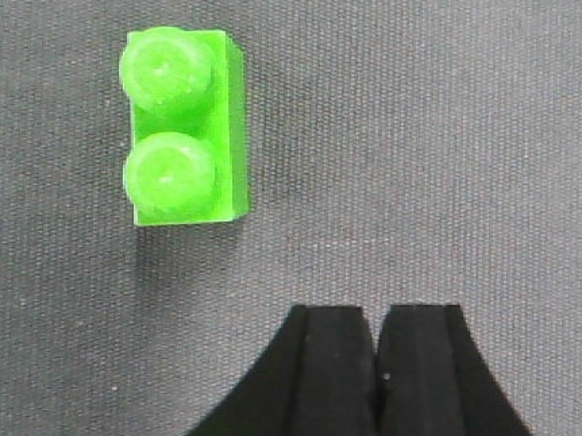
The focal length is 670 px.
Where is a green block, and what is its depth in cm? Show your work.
Pixel: (182, 76)
Endpoints: (180, 29), (188, 223)
Size in pixels = √((188 - 180)² + (223 - 29)²) = 194 px
True size ≈ 6.0 cm
Depth = focal length × true size / size in pixels = 670 × 6.0 / 194 = 20.7 cm
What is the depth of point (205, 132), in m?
0.217
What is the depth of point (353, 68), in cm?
25.3
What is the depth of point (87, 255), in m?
0.246
